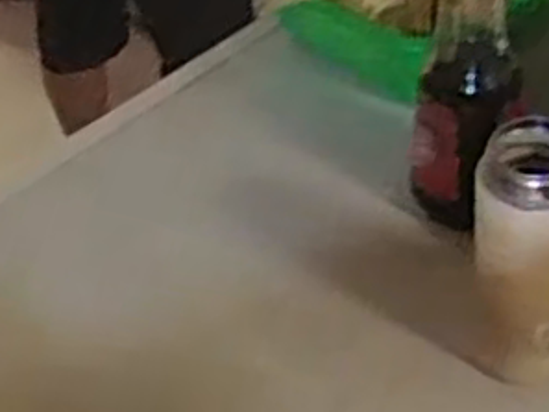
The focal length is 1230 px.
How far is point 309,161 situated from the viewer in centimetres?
81.6

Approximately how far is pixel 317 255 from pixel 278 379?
0.308ft

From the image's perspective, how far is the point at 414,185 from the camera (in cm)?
76.0

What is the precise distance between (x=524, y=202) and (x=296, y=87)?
0.979ft

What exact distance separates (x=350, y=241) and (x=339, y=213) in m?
0.024

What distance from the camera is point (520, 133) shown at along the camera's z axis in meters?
0.616

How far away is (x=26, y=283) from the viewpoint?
77.0 cm

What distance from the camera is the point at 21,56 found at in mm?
2359

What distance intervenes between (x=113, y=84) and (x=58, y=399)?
1295 mm

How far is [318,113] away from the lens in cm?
84.3

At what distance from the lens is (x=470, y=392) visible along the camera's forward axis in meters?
0.676

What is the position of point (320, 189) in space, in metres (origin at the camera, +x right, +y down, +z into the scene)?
(0.030, -0.011, 0.803)

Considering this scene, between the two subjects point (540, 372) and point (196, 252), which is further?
point (196, 252)

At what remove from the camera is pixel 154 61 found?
1.952 m

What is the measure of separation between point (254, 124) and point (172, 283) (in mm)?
133

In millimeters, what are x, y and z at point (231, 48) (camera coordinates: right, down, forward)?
(-31, -115, 906)

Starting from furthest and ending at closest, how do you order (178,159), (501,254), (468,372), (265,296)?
(178,159) > (265,296) > (468,372) > (501,254)

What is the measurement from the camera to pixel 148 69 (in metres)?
1.958

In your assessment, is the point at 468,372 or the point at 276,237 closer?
the point at 468,372

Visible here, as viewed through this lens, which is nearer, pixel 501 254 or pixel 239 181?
pixel 501 254

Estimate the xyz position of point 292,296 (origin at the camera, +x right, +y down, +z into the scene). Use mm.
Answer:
(11, 56, 754)

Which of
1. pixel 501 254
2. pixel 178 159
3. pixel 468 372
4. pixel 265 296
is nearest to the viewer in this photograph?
pixel 501 254
